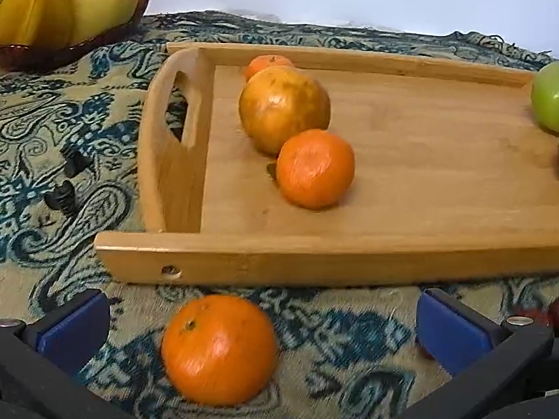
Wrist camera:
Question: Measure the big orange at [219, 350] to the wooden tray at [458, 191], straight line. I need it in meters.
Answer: 0.182

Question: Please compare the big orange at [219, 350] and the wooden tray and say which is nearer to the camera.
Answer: big orange

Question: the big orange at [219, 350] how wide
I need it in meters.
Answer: 0.041

